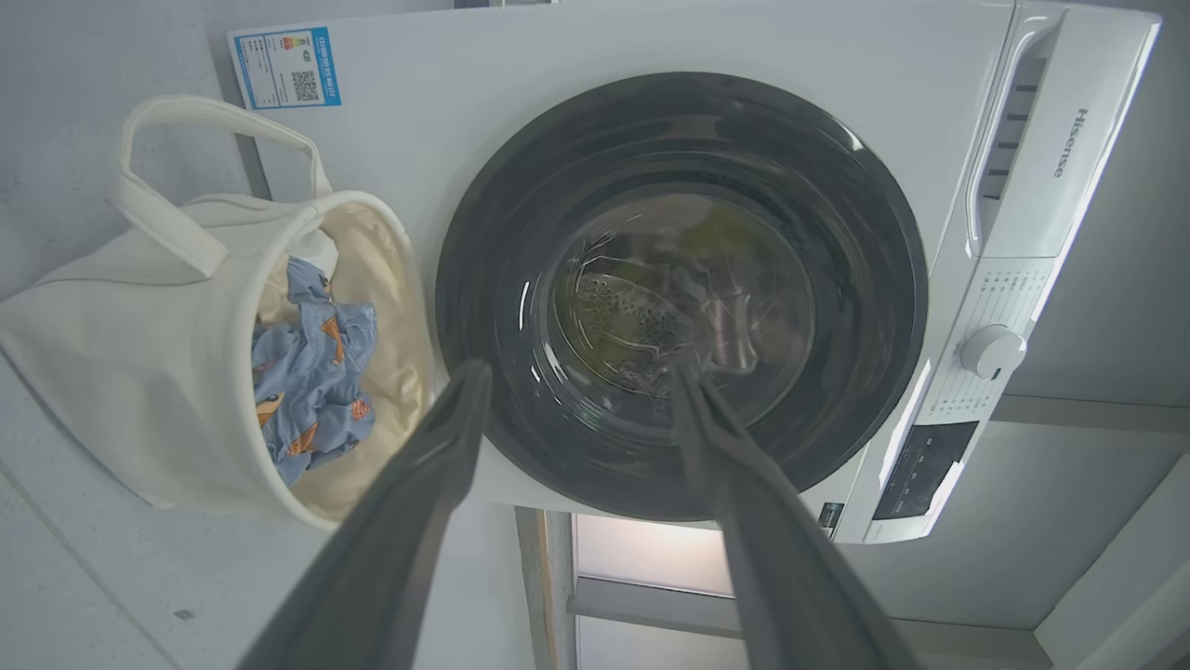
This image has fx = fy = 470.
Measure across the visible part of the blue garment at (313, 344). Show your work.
True size ≈ 18.3 cm
Endpoints: (311, 467), (315, 268)
Size in the image = sqrt((315 - 311)^2 + (467 - 268)^2) = 199 px
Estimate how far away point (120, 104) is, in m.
0.37
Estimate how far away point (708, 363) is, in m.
0.54
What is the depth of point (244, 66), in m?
0.44
